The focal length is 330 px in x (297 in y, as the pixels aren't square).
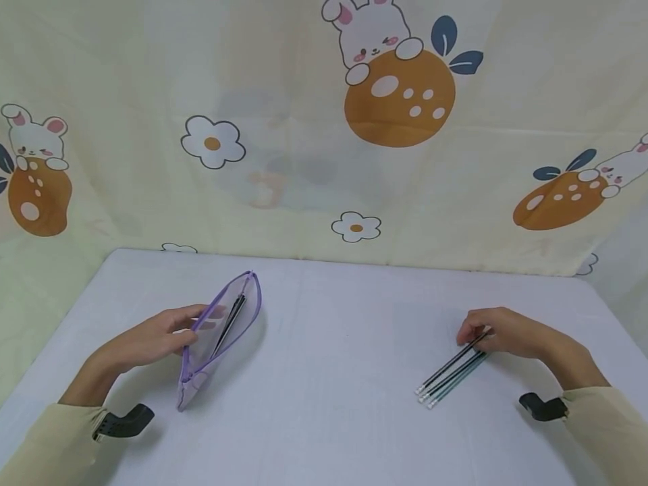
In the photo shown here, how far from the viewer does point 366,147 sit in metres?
0.475

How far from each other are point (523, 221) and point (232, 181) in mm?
496

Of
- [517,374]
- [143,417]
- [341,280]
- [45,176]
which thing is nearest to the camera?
[143,417]

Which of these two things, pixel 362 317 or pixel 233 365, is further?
pixel 362 317

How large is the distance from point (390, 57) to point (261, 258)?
46.6 cm

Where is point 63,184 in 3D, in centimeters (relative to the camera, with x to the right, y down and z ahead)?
(-42.4, -10.6, 51.5)

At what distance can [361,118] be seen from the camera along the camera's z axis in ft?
1.440

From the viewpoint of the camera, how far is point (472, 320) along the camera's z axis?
0.551m

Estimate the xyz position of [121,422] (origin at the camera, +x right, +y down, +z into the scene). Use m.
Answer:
(-0.230, 0.226, 0.362)

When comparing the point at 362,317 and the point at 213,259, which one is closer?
the point at 362,317

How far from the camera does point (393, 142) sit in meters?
0.465

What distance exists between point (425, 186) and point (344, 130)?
0.550 ft

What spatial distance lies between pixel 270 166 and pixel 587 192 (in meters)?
0.492

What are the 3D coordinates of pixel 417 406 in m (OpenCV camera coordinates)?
(0.136, 0.265, 0.494)

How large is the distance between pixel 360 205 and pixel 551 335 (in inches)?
13.32

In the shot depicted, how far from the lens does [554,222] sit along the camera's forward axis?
1.960 ft

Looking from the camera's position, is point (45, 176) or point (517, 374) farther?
point (517, 374)

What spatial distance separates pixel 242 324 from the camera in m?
0.525

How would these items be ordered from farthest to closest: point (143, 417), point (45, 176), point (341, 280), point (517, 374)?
point (341, 280) → point (517, 374) → point (45, 176) → point (143, 417)

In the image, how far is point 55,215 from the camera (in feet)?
1.635

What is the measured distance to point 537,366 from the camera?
0.568 meters

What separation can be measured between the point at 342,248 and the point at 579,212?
40.0 cm

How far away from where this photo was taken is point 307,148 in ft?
1.571
